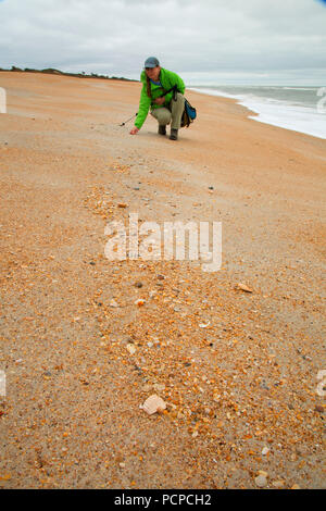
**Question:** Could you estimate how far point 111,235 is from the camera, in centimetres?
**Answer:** Looks like 228.9 centimetres.

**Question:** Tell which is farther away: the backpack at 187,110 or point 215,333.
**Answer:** The backpack at 187,110 sits farther back.

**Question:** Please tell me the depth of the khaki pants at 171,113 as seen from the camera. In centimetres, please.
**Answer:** 438.3 centimetres from the camera.

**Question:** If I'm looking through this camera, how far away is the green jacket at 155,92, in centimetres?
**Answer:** Its depth is about 422.2 centimetres.

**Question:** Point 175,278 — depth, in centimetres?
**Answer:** Roughly 205.8 centimetres.

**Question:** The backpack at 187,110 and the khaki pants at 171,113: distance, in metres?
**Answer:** roughly 0.188 metres

